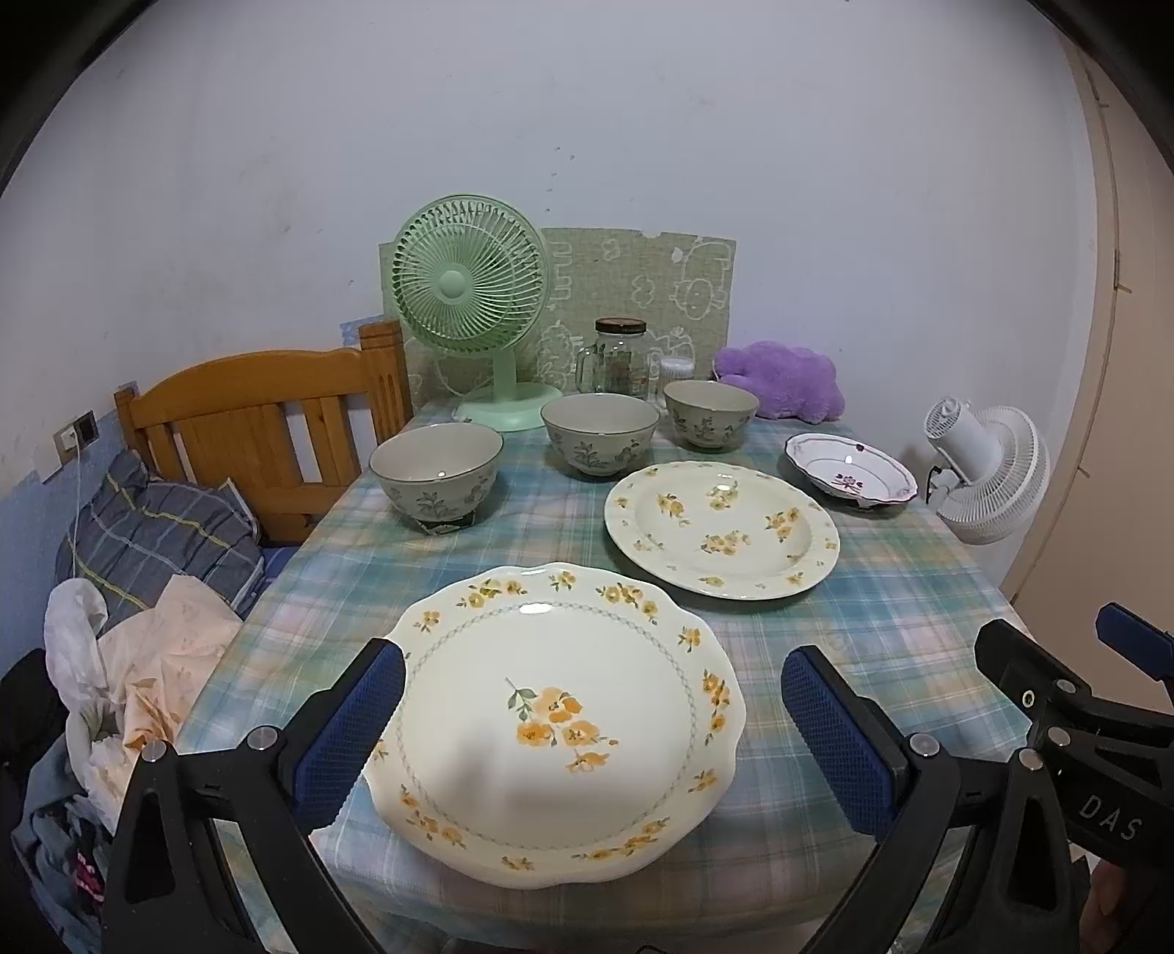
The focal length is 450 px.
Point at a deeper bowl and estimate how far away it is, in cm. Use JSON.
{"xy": [711, 412], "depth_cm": 50.4}
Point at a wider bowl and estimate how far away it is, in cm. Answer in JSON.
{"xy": [613, 419], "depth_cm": 52.9}
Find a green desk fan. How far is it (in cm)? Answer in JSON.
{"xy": [470, 266], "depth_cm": 45.4}
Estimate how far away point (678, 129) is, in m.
0.52
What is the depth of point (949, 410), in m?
0.61
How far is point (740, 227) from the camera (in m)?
0.61
